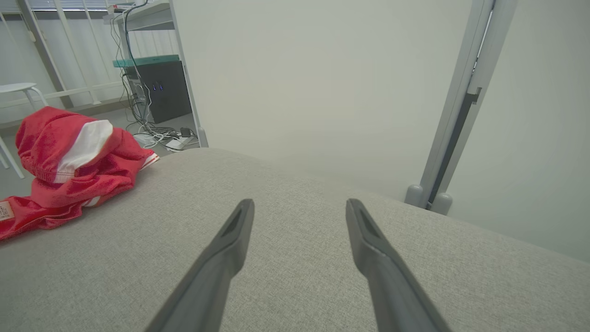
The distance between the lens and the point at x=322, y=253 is 0.26 meters.
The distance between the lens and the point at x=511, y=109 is 0.44 meters.
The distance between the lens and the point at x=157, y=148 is 1.51 meters.
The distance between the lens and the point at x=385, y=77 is 0.55 meters.
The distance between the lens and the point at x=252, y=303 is 0.21 meters.
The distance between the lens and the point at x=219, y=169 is 0.45 meters.
